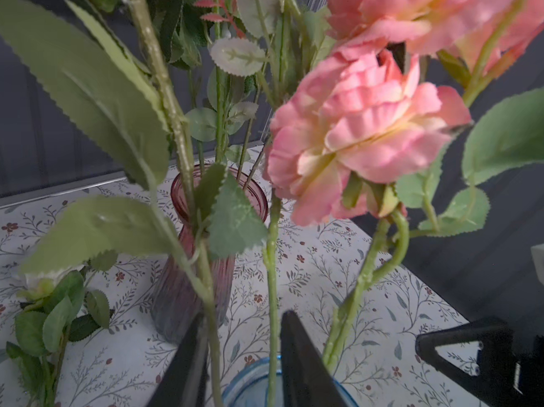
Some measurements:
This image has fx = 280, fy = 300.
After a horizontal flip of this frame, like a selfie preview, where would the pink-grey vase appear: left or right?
Right.
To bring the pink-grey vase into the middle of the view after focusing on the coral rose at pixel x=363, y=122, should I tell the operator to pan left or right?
Left.
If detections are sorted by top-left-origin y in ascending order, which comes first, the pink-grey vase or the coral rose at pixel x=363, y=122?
The coral rose.
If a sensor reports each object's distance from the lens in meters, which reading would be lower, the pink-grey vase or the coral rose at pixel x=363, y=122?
The coral rose.
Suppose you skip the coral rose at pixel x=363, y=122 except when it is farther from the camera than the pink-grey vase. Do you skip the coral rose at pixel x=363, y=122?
Yes.
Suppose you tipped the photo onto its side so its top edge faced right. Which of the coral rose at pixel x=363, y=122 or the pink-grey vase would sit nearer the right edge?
The coral rose.
